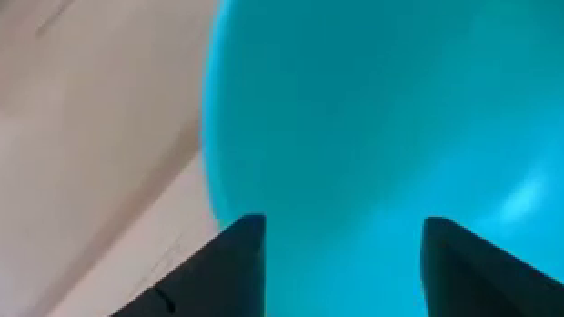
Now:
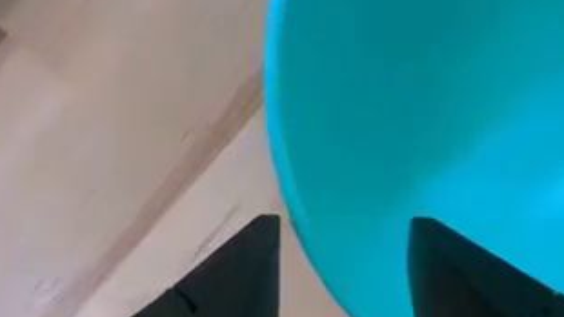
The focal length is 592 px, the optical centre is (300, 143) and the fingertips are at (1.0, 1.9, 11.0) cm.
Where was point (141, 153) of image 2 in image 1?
[84, 192]
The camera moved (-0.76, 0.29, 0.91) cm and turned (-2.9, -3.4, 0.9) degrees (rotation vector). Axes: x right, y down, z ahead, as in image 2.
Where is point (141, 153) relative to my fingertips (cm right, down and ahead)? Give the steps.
Same point in image 1: (84, 192)
Lens distortion: small
Corrected for the turn = (84, 192) rotated by (2.9, 3.4, -0.9) degrees = (124, 164)
Parallax in x = 124 - 141 = -17 px
Pixels from centre = 124 - 300 = -176 px
Depth = (focal length · move right - pixels from centre · move ahead) / parallax = (592 · (-0.76) - (-176) · 0.91) / (-17) = (-449.92 - (-160.16)) / (-17) = -289.76 / (-17) = 17.0 cm
Right of the camera = (x - centre x) · depth / focal length = (141 - 300) · 17.0 / 592 = -4.6 cm
Down from the camera = (y - centre y) · depth / focal length = (153 - 143) · 17.0 / 592 = 0.3 cm
Offset = (right, down, depth) - fingertips = (-4.6, 0.3, 17.0) - (1.0, 1.9, 11.0) = (-5.6, -1.6, 6.0) cm
Would the fingertips close on that exact spot? no
